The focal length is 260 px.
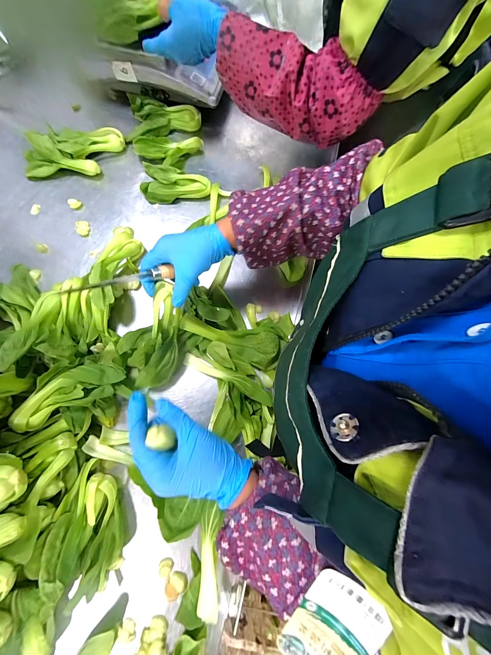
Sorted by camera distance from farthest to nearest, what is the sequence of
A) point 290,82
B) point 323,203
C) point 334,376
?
point 290,82
point 323,203
point 334,376

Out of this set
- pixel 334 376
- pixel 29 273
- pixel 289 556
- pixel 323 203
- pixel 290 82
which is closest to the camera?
pixel 334 376

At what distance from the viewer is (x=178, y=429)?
26.3 cm

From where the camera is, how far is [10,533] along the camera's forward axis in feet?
1.05

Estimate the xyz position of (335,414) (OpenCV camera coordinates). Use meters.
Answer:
(0.050, 0.048, 0.144)

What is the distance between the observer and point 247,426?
41.6 cm

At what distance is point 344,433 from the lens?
133mm

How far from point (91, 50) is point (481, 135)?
712mm

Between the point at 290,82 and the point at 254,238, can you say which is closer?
the point at 254,238

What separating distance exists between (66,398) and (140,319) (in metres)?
0.17

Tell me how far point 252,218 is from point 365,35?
272mm

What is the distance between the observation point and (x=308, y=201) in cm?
33.7

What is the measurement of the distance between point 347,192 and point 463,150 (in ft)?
0.58

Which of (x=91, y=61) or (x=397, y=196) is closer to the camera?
(x=397, y=196)

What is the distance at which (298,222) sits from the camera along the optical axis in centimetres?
33.9

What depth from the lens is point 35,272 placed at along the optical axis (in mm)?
508

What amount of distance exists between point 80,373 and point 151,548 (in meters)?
0.29

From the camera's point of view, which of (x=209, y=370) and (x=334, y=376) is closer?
(x=334, y=376)

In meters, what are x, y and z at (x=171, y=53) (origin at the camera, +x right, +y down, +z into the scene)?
(-0.127, -0.472, 0.450)

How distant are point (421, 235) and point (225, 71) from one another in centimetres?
46.2

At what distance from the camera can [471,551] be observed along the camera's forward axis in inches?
4.17

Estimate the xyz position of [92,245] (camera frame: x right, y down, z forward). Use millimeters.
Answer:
(-308, -165, 525)

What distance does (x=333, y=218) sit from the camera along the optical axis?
34.1 centimetres
